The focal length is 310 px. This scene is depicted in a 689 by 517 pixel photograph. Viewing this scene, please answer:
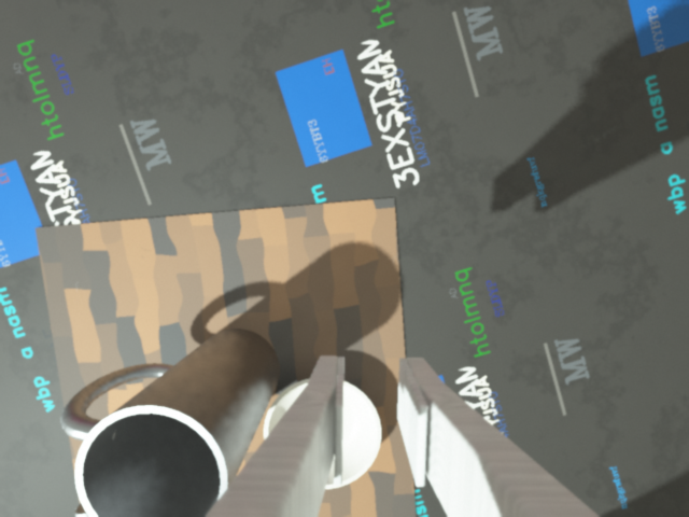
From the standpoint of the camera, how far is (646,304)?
0.799 ft

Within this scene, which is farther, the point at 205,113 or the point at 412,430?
the point at 205,113

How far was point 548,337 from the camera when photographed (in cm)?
24.6

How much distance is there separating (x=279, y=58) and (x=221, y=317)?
202 millimetres

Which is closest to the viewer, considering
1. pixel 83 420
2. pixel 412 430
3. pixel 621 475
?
pixel 412 430

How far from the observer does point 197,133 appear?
234 millimetres

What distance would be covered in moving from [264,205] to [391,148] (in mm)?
107

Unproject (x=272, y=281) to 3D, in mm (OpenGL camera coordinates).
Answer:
(-56, -18, -241)

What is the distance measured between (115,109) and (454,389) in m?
0.343

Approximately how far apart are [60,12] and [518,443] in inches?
19.16

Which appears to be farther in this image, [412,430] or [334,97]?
[334,97]

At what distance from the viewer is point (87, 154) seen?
0.235 m

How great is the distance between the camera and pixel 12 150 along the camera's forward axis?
9.24 inches

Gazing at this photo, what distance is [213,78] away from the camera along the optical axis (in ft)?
0.756

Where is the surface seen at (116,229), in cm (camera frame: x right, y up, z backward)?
(-17.7, 2.2, -23.8)

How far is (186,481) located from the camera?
17.3 centimetres

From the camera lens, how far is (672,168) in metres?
0.235
